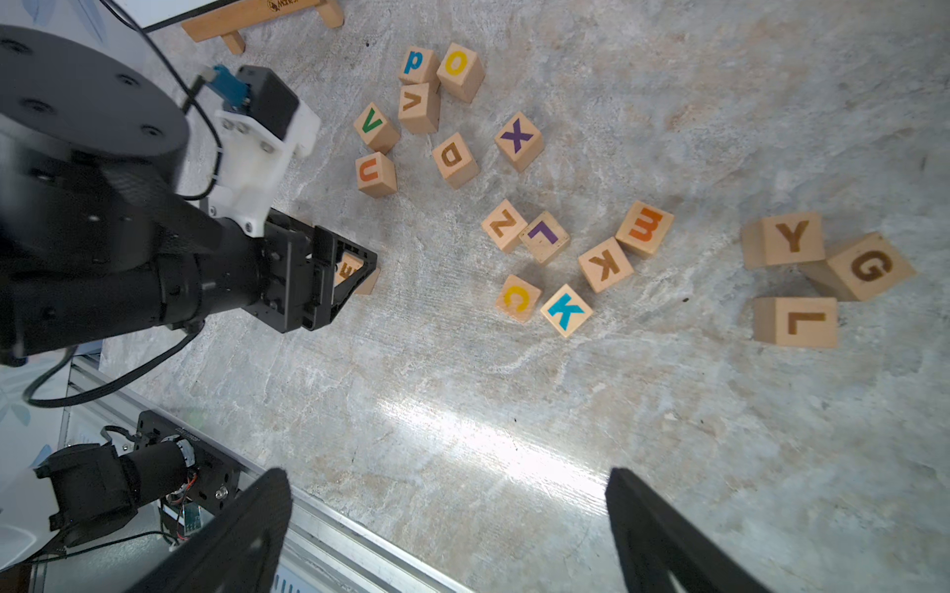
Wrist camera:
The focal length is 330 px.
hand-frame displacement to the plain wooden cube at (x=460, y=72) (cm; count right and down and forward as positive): (+0, -12, +29)
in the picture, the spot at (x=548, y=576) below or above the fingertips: below
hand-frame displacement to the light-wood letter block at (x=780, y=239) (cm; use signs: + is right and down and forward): (+21, -2, +15)
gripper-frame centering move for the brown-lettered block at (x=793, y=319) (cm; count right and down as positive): (+22, +2)
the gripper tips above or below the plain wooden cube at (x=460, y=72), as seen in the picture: below
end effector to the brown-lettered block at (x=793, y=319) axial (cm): 12
